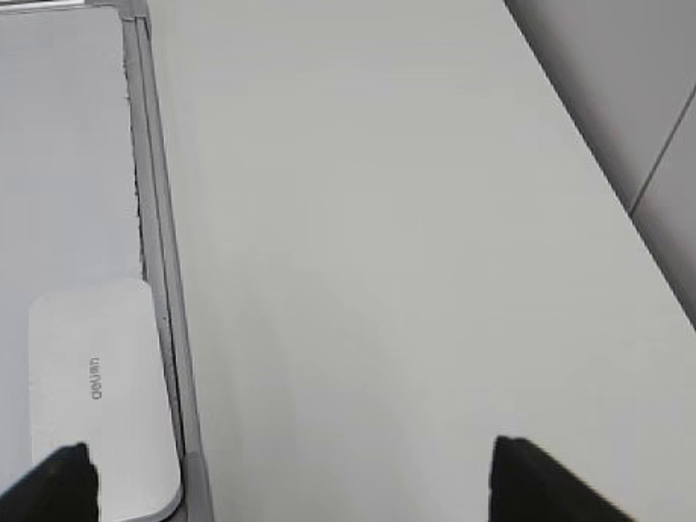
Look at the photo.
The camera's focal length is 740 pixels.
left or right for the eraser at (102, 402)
left

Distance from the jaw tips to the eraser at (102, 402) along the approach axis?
215 millimetres more.

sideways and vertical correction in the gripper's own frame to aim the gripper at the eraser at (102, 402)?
It's 87 millimetres to the left and 104 millimetres down in the gripper's frame.

